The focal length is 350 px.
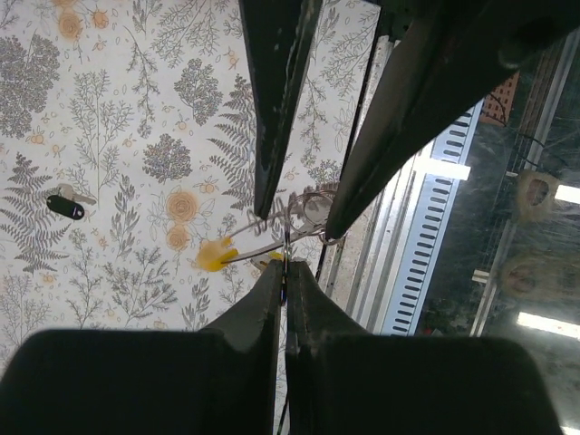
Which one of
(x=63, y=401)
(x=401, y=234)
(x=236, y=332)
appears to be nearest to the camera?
(x=63, y=401)

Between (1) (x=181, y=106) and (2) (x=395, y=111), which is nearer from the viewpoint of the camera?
(2) (x=395, y=111)

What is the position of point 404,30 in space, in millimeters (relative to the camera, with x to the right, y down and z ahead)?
(122, -209, 380)

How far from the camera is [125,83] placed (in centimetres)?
41.9

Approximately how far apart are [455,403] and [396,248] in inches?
15.97

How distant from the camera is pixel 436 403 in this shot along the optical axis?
0.096 ft

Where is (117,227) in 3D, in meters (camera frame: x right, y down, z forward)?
(-0.222, 0.007, 0.446)

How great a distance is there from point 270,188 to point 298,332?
49 millimetres

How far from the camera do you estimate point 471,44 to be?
2.63 inches

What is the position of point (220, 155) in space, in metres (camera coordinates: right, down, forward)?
(-0.086, -0.080, 0.422)

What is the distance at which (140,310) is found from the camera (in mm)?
459

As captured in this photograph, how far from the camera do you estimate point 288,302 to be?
97 millimetres

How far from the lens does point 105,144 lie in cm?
43.2

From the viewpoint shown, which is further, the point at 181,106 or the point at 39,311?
the point at 39,311

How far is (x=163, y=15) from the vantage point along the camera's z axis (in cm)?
40.4

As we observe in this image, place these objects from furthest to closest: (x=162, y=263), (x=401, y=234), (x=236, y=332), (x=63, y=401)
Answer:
(x=162, y=263) → (x=401, y=234) → (x=236, y=332) → (x=63, y=401)

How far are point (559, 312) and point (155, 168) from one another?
0.516 m

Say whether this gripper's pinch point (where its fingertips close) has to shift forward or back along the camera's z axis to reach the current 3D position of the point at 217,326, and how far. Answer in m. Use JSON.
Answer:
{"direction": "back", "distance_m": 0.072}

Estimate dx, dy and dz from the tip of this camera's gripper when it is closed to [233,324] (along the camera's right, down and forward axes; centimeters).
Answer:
(-0.9, 0.4, -7.1)

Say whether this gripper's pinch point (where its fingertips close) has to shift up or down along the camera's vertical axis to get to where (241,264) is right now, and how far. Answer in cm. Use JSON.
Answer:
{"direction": "down", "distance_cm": 3.4}

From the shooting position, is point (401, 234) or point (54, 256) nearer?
point (401, 234)

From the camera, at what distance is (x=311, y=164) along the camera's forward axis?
1.361 ft

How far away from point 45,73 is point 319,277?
0.417 m

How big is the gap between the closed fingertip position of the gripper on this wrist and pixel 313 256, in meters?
0.284

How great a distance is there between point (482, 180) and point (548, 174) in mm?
73

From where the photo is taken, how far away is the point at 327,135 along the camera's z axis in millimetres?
409

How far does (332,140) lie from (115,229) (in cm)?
29.3
